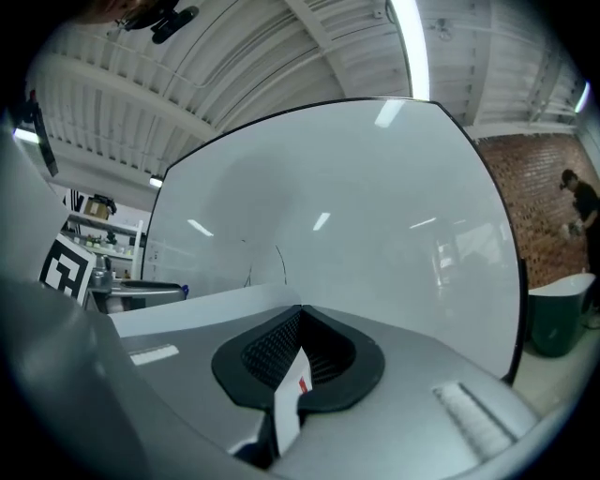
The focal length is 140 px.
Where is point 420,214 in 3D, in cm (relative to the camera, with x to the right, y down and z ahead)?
(22.3, -4.3, 21.6)

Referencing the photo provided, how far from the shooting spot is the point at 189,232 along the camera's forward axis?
332mm

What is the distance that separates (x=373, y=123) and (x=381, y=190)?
220mm

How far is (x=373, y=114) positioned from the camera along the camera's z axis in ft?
0.98

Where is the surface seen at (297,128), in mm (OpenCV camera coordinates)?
(-9, -301, 338)

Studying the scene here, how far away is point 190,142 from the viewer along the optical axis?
144.4 cm

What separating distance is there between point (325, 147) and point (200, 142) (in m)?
2.15

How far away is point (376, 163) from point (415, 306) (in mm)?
283

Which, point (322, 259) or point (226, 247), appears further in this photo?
point (226, 247)

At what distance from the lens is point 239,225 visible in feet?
0.97

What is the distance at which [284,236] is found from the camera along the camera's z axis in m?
0.26

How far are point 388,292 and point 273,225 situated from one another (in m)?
0.24

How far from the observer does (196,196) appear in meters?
0.36

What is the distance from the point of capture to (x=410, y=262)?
203 mm

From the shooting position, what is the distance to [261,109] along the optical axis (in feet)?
3.99

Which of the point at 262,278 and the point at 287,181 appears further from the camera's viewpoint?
the point at 287,181

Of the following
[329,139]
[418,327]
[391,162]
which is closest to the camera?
[418,327]

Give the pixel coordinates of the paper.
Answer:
(286,398)
